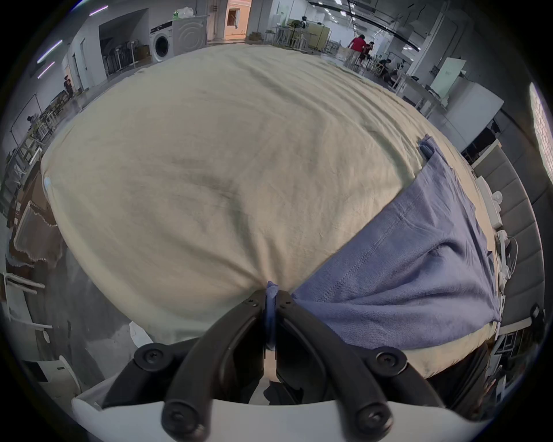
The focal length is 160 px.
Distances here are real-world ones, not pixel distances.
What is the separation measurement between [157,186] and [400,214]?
235mm

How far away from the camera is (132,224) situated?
3.71 inches

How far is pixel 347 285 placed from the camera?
0.11m

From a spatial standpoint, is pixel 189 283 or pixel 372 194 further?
pixel 372 194

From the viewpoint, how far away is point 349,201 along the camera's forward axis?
0.443 feet

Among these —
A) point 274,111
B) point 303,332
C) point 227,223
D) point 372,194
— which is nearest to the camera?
point 303,332

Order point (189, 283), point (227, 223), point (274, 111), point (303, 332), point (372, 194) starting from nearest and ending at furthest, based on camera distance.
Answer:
point (303, 332), point (189, 283), point (227, 223), point (372, 194), point (274, 111)

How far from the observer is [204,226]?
10.5 cm

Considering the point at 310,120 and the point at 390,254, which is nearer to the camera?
the point at 390,254

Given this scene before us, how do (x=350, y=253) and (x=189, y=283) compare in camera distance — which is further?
(x=350, y=253)

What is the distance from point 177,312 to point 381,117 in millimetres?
434

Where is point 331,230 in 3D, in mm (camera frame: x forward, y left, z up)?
(119, -41, -7)

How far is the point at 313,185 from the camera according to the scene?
0.14m

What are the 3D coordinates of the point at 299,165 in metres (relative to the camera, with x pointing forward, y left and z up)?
(0.142, -0.020, 0.051)

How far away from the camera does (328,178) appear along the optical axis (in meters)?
0.14

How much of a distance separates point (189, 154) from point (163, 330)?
14.3 cm

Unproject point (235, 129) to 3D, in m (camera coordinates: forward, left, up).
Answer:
(0.151, 0.044, 0.097)

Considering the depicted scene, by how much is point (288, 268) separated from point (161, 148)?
0.537 feet

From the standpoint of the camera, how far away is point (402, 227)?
0.453ft

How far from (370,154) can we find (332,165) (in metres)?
0.07

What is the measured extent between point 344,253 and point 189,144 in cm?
17.1

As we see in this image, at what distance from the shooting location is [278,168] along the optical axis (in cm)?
13.6

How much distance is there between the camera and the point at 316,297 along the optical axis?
0.10m
